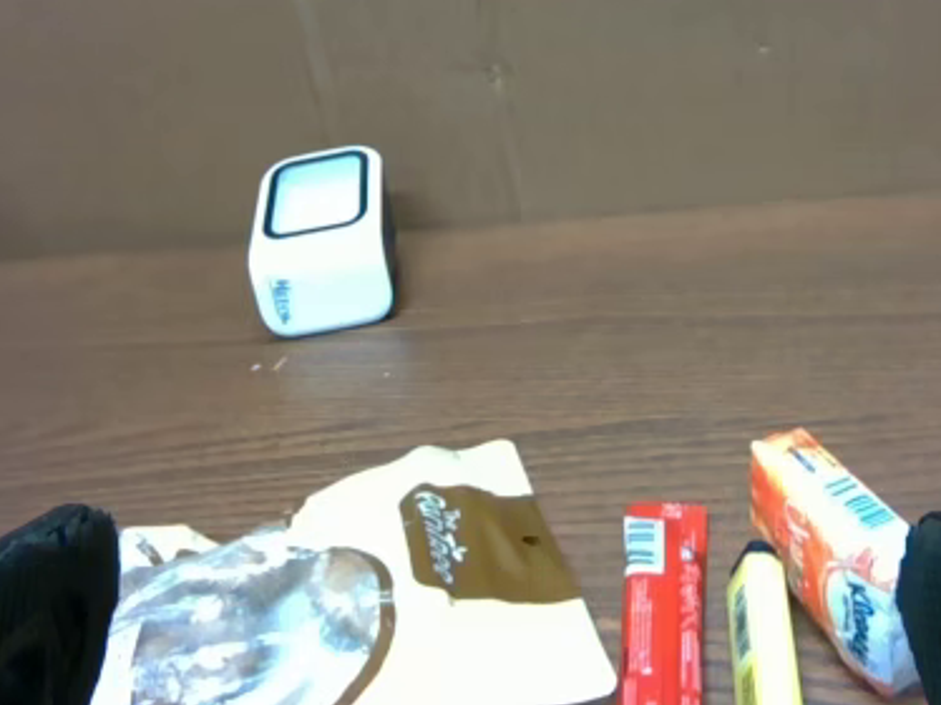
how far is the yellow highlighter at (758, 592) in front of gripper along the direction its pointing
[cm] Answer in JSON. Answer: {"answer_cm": 13.2}
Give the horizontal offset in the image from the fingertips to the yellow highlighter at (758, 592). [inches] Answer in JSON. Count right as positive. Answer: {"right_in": 3.2}
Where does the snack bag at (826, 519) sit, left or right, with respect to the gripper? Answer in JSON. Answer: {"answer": "right"}
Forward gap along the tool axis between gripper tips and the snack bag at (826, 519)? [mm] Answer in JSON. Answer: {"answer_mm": 134}
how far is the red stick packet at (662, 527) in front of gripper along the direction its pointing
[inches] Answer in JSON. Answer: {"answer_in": 7.2}
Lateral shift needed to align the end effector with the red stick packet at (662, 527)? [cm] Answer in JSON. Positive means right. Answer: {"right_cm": 5.9}
